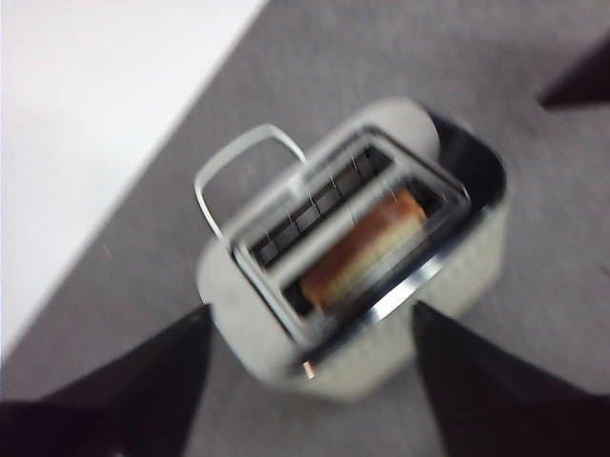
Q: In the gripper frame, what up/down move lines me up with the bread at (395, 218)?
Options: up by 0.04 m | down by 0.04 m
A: down by 0.04 m
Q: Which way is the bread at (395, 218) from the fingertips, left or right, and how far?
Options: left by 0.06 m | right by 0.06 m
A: right by 0.06 m
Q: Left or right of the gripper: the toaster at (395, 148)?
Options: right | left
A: right
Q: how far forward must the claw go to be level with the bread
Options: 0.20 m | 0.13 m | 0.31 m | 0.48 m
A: 0.20 m
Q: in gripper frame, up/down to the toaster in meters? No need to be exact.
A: up by 0.01 m
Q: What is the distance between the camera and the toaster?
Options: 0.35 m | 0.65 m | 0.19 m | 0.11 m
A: 0.35 m
